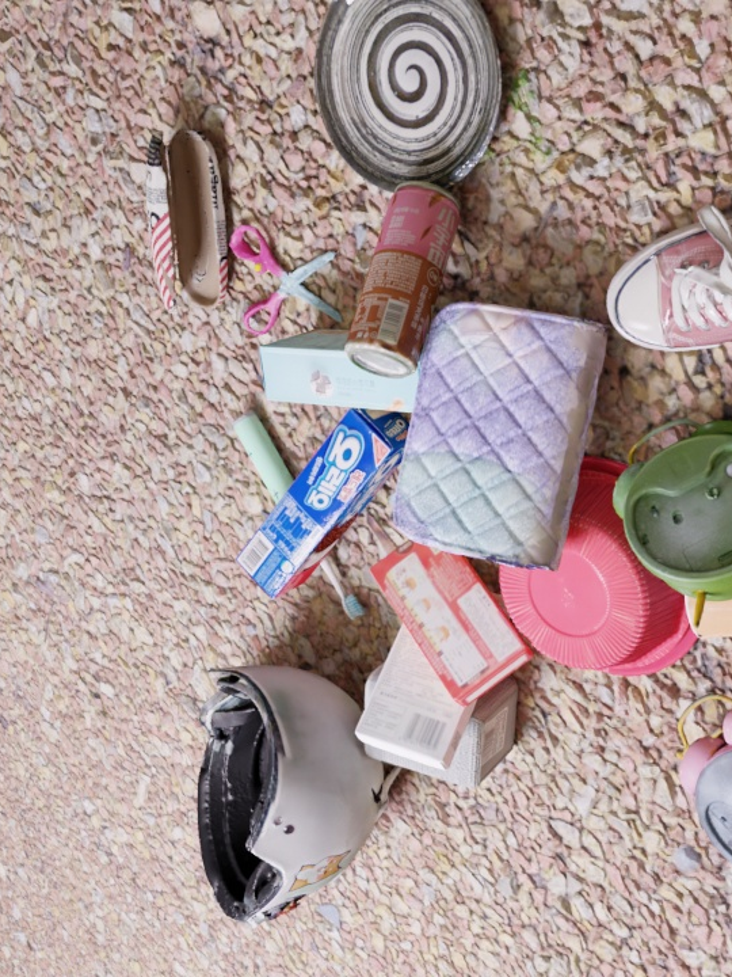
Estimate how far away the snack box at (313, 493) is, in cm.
111.8
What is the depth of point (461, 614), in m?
1.050
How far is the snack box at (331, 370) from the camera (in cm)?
105.6
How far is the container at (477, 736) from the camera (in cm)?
112.4
